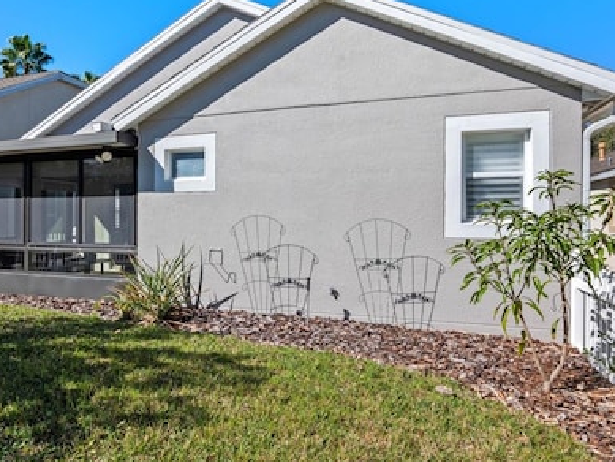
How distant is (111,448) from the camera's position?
3221 mm

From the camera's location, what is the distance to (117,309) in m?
7.56

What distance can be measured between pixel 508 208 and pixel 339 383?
3.41 m

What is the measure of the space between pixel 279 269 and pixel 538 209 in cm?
358

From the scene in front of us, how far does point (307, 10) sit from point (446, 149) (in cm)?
293

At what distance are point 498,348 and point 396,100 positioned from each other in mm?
3486

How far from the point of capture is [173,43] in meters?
12.1

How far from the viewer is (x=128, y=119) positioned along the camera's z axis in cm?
777

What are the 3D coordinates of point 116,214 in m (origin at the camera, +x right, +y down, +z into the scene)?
(-3.46, -0.30, 8.40)

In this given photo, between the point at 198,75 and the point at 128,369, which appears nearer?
the point at 128,369

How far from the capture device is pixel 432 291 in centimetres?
701

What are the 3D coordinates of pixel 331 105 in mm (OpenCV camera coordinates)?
(319, -1862, 7239)

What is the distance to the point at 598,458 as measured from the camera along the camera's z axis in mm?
3652

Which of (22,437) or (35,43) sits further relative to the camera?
(35,43)

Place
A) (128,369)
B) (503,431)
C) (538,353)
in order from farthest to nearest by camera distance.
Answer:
(538,353)
(128,369)
(503,431)

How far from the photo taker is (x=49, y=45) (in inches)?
1132

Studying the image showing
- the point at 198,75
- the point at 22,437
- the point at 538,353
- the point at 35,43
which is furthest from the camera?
the point at 35,43

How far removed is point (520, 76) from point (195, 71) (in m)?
4.63

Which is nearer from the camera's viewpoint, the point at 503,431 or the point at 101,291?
the point at 503,431

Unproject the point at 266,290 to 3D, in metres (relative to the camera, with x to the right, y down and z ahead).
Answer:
(-0.68, 0.93, 7.66)

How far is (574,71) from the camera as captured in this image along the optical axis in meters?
6.32

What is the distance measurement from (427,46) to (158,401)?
5701mm

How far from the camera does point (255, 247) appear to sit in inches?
301
